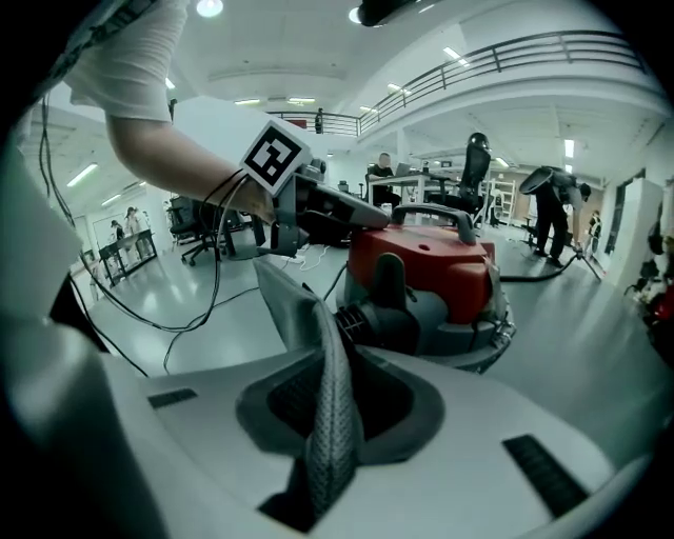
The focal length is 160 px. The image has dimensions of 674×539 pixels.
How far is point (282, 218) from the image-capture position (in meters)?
0.195

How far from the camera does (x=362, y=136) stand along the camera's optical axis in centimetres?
476.8

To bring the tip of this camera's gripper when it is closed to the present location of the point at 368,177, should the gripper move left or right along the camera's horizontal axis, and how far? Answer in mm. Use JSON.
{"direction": "right", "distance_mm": 469}

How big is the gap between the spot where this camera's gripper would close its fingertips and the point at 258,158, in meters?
0.219

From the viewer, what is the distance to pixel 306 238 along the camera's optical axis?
0.737 feet

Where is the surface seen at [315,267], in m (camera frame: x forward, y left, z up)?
(1.175, 0.199, -0.004)

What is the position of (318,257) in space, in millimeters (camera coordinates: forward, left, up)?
(1369, 204, 88)

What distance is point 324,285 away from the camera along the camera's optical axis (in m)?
0.947

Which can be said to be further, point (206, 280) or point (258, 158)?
point (206, 280)

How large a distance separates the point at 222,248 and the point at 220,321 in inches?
56.43

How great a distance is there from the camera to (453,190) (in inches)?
71.27

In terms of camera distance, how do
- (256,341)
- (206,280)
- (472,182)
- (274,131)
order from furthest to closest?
1. (472,182)
2. (206,280)
3. (256,341)
4. (274,131)

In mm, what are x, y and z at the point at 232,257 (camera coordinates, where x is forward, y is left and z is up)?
(1496, 1170, 107)

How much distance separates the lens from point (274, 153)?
0.516 ft

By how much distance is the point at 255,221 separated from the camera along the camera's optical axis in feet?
4.727

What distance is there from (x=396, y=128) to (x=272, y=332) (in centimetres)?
529.3

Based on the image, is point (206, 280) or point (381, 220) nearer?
point (381, 220)

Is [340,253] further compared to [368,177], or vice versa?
[368,177]

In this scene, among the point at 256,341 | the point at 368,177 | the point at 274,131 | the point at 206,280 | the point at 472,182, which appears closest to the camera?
the point at 274,131

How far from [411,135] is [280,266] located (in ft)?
17.481

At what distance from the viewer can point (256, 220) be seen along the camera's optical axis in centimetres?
144.8

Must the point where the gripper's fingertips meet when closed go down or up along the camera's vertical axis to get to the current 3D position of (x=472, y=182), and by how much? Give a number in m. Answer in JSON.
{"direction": "up", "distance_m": 0.932}

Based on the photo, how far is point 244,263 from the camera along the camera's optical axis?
134.4 cm

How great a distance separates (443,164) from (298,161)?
422.7cm

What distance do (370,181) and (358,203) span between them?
106.15 inches

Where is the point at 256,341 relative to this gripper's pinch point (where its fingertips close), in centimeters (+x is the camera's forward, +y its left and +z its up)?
(45.2, 33.6, -24.5)

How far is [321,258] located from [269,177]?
1176 millimetres
